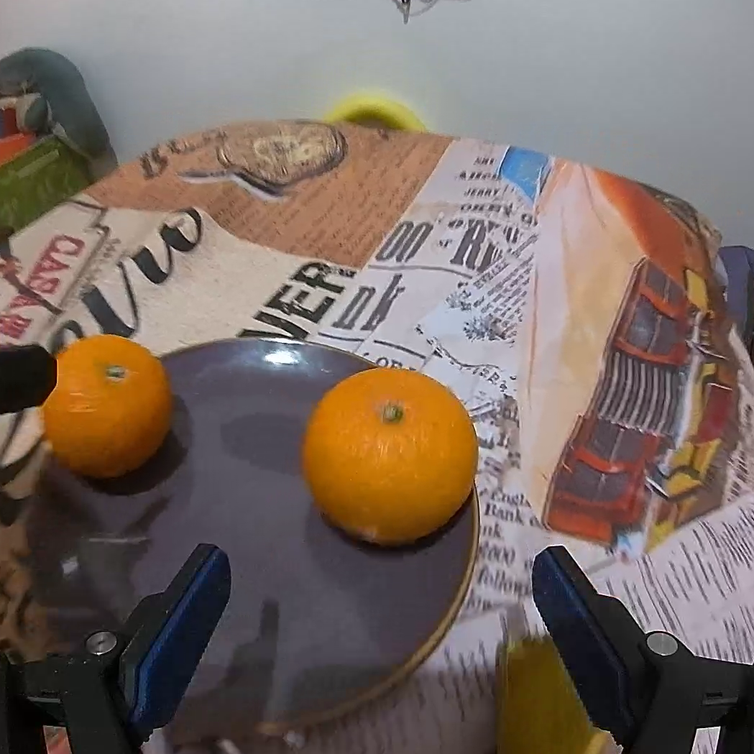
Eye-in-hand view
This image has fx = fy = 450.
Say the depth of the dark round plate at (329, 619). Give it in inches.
Along the camera's viewing axis, the dark round plate at (329, 619) is 6.0 in out.
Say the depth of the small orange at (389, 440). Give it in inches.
Along the camera's viewing axis, the small orange at (389, 440) is 5.9 in out.
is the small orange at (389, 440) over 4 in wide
Nope.
